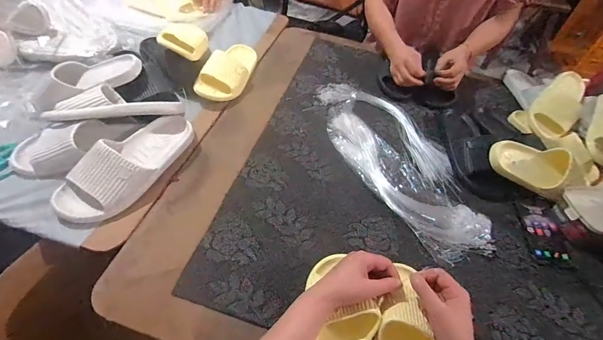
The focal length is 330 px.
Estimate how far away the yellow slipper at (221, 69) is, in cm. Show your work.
Edge pixels: (241, 43), (212, 101)
Real size across the line of sight ≈ 16.7 cm
Apparent size = sqrt((241 - 212)^2 + (101 - 43)^2) = 65 px
Distance from the camera = focal length * real size / apparent size = 330 * 16.7 / 65 = 84.8 cm
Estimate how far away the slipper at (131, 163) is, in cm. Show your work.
Edge pixels: (66, 221), (172, 115)
Real size across the line of sight ≈ 28.1 cm
Apparent size = sqrt((172 - 66)^2 + (221 - 115)^2) = 150 px
Distance from the camera = focal length * real size / apparent size = 330 * 28.1 / 150 = 61.8 cm
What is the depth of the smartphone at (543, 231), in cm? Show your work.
Edge pixels: (532, 201), (553, 261)
Real size across the line of sight ≈ 12.5 cm
Apparent size = sqrt((553 - 532)^2 + (261 - 201)^2) = 64 px
Distance from the camera = focal length * real size / apparent size = 330 * 12.5 / 64 = 64.5 cm
